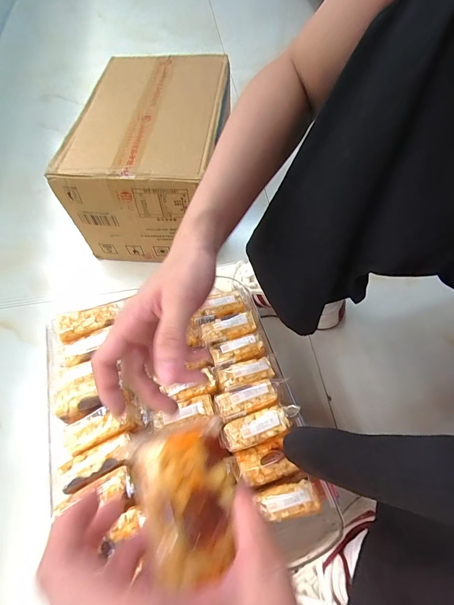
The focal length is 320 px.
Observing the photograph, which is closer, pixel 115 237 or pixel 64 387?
pixel 64 387

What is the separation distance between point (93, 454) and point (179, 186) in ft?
1.212

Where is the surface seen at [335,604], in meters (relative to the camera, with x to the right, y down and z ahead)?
(0.102, 0.286, 0.303)

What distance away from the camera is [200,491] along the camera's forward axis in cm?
17.4

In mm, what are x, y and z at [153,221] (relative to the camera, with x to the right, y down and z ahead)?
(-123, -137, 537)

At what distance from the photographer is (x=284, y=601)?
5.03 inches

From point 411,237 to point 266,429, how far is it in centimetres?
26.3

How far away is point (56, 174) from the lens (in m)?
0.498

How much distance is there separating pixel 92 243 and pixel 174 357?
50.2cm

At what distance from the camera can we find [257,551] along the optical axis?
0.145 m

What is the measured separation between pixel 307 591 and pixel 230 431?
6.68 inches

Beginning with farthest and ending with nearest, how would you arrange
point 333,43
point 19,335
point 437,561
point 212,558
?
point 19,335 → point 333,43 → point 437,561 → point 212,558

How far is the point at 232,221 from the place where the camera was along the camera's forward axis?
282 mm

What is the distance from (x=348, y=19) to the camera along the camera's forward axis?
9.71 inches

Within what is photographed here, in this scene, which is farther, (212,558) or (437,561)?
(437,561)

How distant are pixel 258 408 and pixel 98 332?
0.224 meters

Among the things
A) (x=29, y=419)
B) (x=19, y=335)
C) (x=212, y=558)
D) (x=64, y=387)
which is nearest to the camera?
(x=212, y=558)

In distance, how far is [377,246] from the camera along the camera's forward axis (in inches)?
10.66

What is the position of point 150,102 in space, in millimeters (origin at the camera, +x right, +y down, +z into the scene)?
(-139, -363, 581)

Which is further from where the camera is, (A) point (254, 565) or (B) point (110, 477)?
(B) point (110, 477)

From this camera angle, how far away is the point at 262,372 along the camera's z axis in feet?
1.413

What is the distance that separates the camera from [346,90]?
227 millimetres

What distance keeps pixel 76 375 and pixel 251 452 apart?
22.9cm
